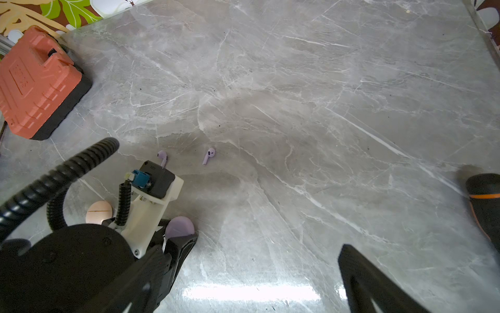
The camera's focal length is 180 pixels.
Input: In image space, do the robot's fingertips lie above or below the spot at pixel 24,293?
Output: In the 2D image, the robot's fingertips are above the spot at pixel 24,293.
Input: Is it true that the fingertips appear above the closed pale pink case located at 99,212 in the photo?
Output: No.
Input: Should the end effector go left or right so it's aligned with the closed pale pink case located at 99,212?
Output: Should be left.
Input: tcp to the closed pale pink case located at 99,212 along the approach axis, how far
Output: 0.184 metres or so.
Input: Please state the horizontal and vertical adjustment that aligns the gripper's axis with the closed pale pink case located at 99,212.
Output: Shift 0.283 metres to the left and 0.147 metres down.
